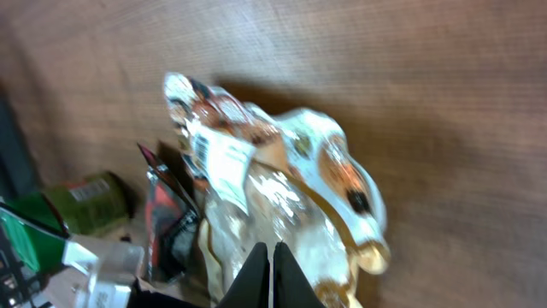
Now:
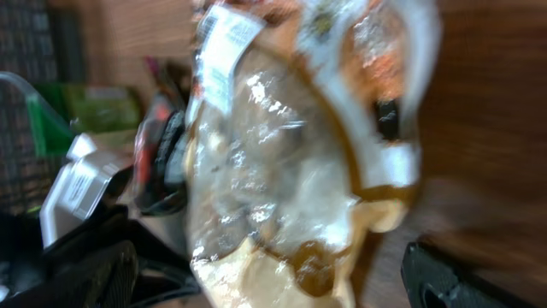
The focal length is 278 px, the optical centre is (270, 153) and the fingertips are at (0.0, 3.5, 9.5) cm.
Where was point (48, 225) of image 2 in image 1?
out of view
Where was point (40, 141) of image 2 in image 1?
[29, 251]
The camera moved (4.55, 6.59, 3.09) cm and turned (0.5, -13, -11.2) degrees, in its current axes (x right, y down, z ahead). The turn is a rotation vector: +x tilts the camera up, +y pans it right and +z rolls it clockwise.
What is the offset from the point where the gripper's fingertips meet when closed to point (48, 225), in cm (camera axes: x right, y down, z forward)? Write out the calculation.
Same point in image 1: out of view, so can't triangulate
Depth by eye ≈ 18.2 cm
Right of the camera ≈ -14.8 cm
Down from the camera ≈ 4.8 cm
Offset = (right, down, depth) − fingertips = (-14.8, 4.8, 18.2) − (0.0, 3.5, 9.5) = (-14.8, 1.3, 8.7) cm
Would the fingertips close on that exact spot? no
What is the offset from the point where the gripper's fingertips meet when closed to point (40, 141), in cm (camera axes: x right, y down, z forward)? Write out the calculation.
Same point in image 1: (29, 251)
Lens distortion: small
Without the rotation = (29, 251) rotated by (-0.5, 13, 11.2) degrees = (110, 203)
Shift in x = 110 − 40 = 70 px
Pixels from centre = 110 − 270 = -160 px
Depth = (focal length × move right − pixels from centre × move ahead) / shift = (278 × 4.55 − (-160) × 3.09) / 70 = (1264.9 − (-494.4)) / 70 = 1759.3 / 70 = 25.1 cm
Right of the camera ≈ -21.1 cm
Down from the camera ≈ -1.1 cm
Offset = (right, down, depth) − fingertips = (-21.1, -1.1, 25.1) − (0.0, 3.5, 9.5) = (-21.1, -4.6, 15.6) cm
Would the fingertips close on that exact spot? no
